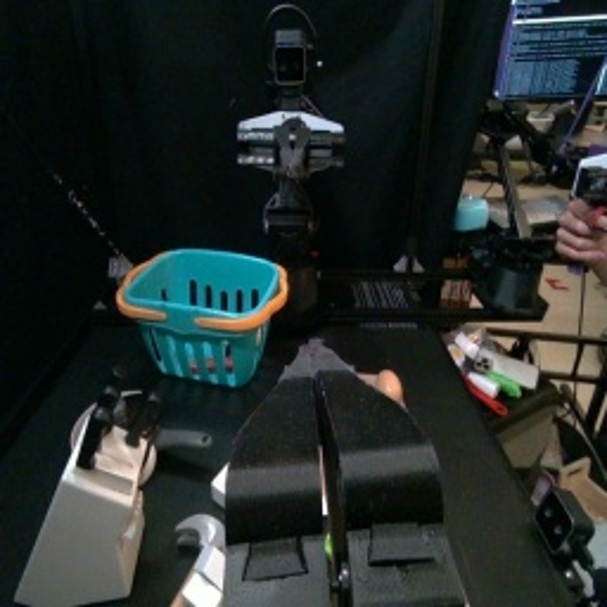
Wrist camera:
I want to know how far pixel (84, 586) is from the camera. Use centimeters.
35.8 cm
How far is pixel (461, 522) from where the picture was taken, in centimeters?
7.2 cm
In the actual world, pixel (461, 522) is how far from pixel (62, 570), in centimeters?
41.6 cm
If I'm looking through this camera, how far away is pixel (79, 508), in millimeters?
336 mm
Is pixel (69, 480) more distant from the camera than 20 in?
No
